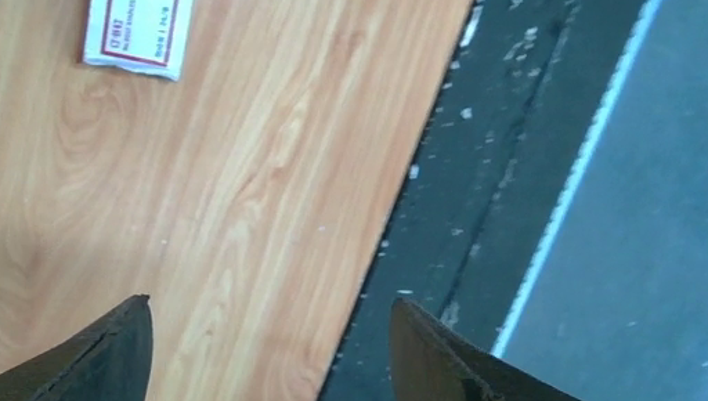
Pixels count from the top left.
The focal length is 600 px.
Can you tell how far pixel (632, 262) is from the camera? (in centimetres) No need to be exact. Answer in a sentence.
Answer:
In this image, the depth of pixel (632, 262) is roughly 46cm.
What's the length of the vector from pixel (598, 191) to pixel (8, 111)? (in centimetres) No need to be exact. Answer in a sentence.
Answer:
From pixel (598, 191) to pixel (8, 111) it is 35cm.
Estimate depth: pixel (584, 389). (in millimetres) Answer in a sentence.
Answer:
The estimated depth of pixel (584, 389) from the camera is 476mm.
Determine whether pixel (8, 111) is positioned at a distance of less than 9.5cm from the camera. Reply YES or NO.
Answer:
NO.
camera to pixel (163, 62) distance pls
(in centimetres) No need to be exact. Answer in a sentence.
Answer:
Pixel (163, 62) lies at roughly 24cm from the camera.
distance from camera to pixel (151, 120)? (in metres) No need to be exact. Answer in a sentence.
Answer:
Measured from the camera, pixel (151, 120) is 0.25m away.
